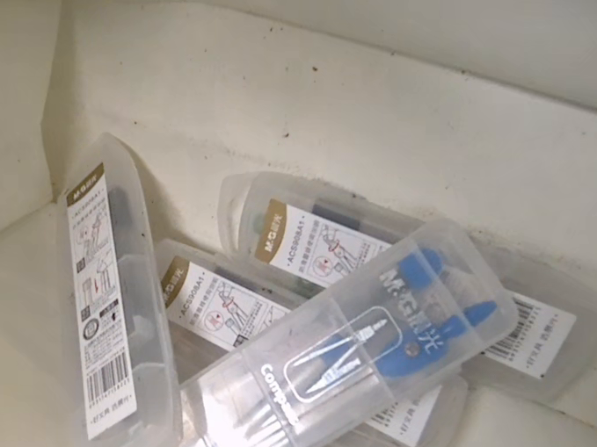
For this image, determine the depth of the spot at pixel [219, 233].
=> Approximately 0.277 m.
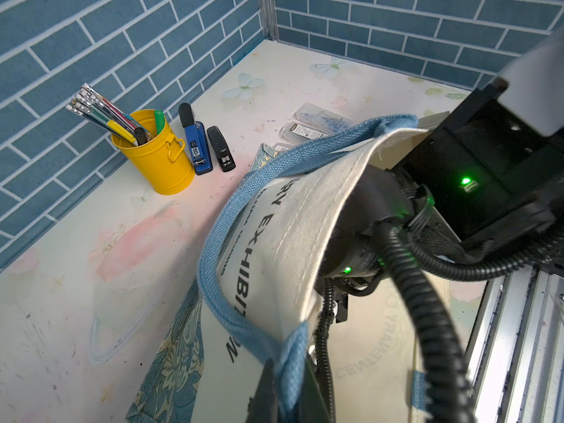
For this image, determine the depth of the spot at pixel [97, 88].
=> Approximately 0.484 m.
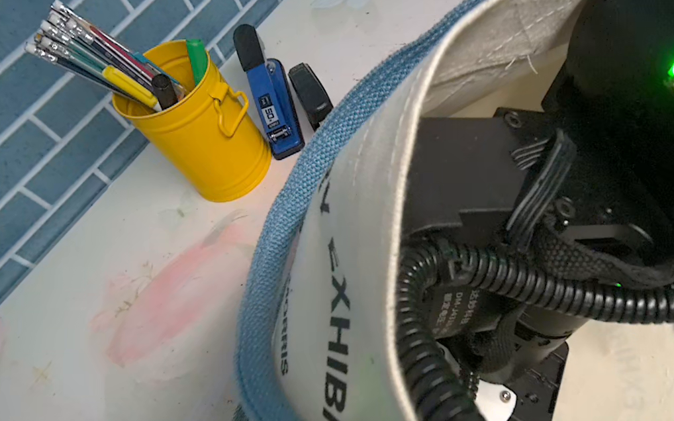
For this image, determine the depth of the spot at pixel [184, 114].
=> Approximately 0.439 m.
